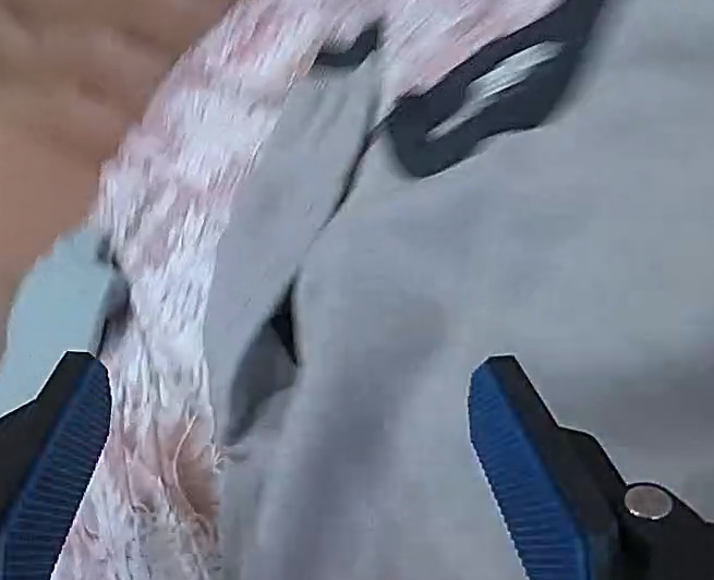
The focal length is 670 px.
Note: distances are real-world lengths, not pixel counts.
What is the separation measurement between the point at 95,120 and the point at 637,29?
2.557ft

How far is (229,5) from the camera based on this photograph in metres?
0.63

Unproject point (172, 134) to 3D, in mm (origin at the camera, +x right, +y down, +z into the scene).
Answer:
(-164, -137, 572)

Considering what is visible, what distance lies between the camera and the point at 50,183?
2.797 ft

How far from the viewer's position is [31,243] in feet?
2.69

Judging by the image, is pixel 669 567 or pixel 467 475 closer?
pixel 669 567

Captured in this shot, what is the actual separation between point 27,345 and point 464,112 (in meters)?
0.46

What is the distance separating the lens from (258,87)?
18.62 inches

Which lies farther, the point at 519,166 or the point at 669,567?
the point at 519,166

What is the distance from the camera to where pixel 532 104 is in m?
0.22

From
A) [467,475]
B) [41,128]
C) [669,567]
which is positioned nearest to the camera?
[669,567]

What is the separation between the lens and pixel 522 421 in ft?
0.37

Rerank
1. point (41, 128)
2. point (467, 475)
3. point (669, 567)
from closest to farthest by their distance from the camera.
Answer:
1. point (669, 567)
2. point (467, 475)
3. point (41, 128)

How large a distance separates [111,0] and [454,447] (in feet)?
2.10

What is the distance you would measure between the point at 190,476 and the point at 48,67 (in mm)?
621

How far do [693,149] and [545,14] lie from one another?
0.322 feet

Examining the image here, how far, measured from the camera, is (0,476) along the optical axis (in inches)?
2.95

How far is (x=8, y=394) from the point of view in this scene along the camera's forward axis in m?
0.54

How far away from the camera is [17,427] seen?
0.281 feet

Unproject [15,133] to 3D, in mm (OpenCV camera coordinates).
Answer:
(-477, -209, 837)

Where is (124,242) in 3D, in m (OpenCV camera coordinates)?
(-0.197, -0.037, 0.548)
